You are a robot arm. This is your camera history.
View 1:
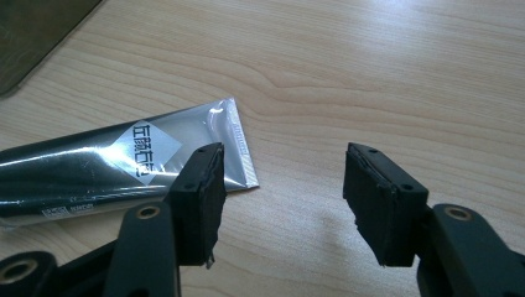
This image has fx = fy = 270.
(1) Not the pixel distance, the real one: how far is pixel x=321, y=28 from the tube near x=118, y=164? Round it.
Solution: 17 cm
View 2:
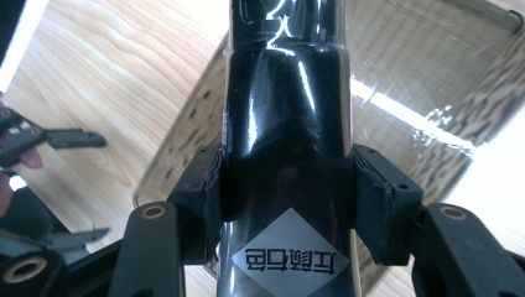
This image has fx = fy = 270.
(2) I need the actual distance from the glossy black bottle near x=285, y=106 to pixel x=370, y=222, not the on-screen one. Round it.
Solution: 4 cm
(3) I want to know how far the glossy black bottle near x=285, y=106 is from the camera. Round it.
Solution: 8 cm
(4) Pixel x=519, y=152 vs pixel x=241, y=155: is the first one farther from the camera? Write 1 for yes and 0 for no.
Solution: 1
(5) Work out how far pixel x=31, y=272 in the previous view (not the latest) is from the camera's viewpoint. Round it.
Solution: 5 cm
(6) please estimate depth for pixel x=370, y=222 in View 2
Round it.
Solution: 8 cm
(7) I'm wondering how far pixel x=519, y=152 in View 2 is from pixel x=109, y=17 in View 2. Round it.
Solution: 39 cm
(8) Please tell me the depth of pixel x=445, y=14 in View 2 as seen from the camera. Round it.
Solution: 20 cm
